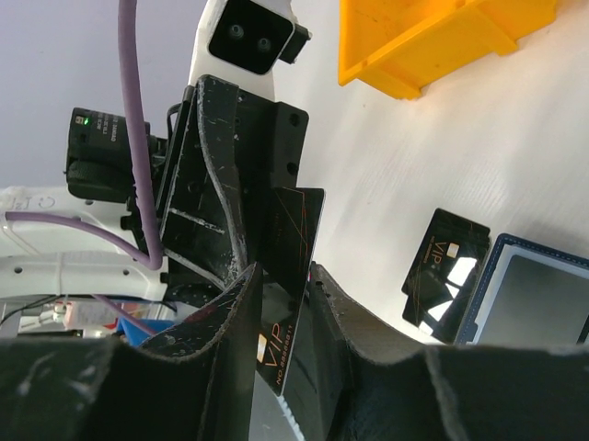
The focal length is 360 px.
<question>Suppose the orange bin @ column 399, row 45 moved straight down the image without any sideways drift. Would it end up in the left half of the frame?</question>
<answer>No.</answer>
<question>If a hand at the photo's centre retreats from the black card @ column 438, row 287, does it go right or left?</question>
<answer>Left.</answer>
